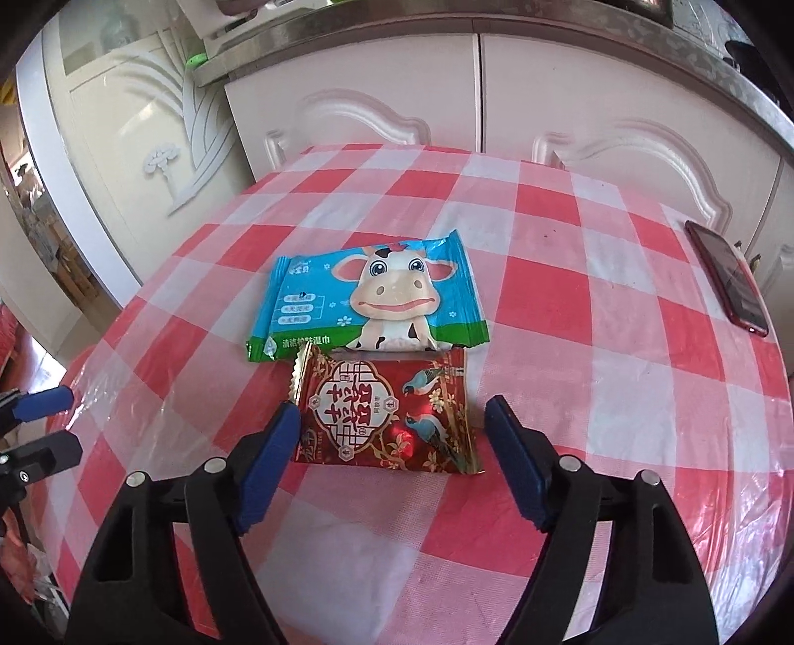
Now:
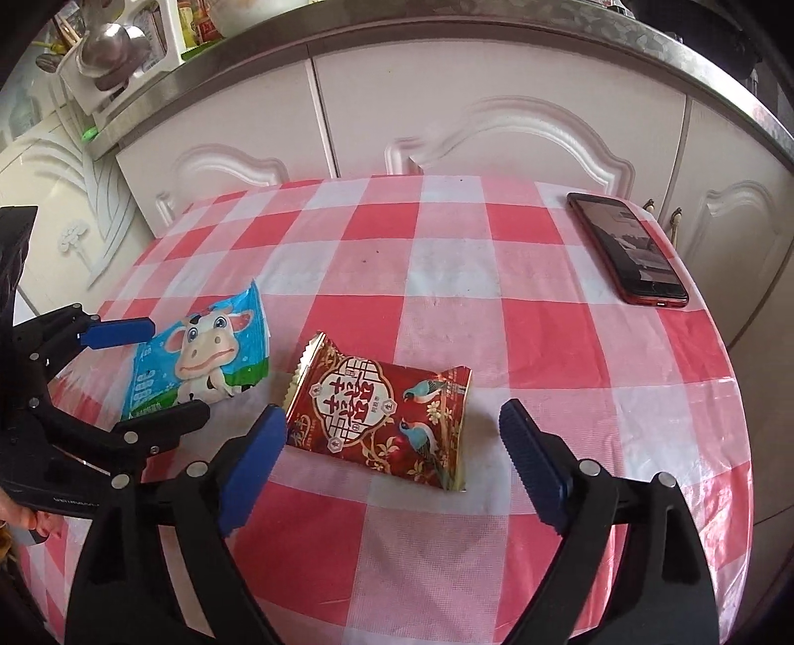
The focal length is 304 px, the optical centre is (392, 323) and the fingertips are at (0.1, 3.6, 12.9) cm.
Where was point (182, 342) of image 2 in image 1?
[362, 272]
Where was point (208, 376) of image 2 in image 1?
[411, 322]
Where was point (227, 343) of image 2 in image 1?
[427, 291]
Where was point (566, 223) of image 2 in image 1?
[688, 246]
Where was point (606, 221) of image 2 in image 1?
[716, 251]
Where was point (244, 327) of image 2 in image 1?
[444, 278]
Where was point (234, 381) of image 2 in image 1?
[440, 336]
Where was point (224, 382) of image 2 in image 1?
[429, 334]
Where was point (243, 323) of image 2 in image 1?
[442, 273]
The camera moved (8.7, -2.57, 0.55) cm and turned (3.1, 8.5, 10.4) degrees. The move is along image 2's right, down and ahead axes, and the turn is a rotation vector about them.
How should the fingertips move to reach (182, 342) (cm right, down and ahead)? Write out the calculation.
In image 1: (362, 272)
Lens distortion: too large to triangulate
Estimated depth ≈ 15.3 cm
Right of the camera ≈ -12.8 cm
Down from the camera ≈ 1.1 cm
Offset = (right, down, depth) - fingertips = (-12.8, 1.1, 15.3) - (0.1, 3.6, 12.9) = (-12.9, -2.5, 2.4) cm
Between the fingers? no
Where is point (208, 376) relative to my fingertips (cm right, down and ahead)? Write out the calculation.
In image 1: (411, 322)
Lens distortion: too large to triangulate
Estimated depth ≈ 13.8 cm
Right of the camera ≈ -9.8 cm
Down from the camera ≈ 2.8 cm
Offset = (right, down, depth) - fingertips = (-9.8, 2.8, 13.8) - (0.1, 3.6, 12.9) = (-9.9, -0.8, 0.9) cm
Between the fingers? no
